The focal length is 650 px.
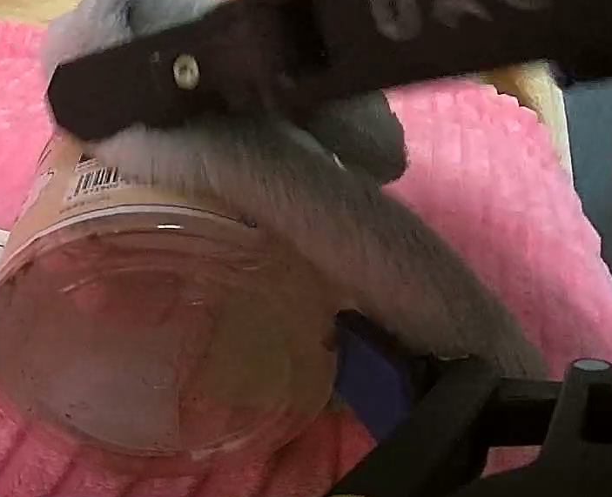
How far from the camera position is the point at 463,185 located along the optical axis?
37.3cm

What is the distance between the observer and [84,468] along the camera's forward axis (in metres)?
0.19

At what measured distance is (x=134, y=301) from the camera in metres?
0.12

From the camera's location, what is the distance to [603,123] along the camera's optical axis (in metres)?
0.74

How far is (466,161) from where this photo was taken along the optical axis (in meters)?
0.40

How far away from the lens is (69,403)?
134 millimetres

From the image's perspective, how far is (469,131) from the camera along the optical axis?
1.452 ft

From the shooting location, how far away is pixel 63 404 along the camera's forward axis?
134 millimetres

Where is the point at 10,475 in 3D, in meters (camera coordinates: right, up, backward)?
(-0.088, -0.074, -0.179)

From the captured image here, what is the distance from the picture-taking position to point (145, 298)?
4.94 inches
